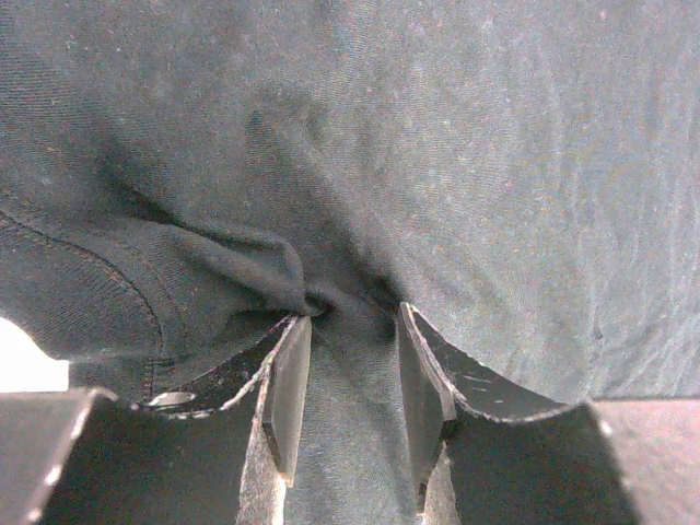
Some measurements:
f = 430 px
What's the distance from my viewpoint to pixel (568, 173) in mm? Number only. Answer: 206
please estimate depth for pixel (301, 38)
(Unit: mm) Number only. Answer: 132
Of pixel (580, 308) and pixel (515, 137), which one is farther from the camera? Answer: pixel (580, 308)
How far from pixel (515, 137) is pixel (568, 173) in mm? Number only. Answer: 42
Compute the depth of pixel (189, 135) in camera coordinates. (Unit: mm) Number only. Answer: 122
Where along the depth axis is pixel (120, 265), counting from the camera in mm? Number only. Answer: 117
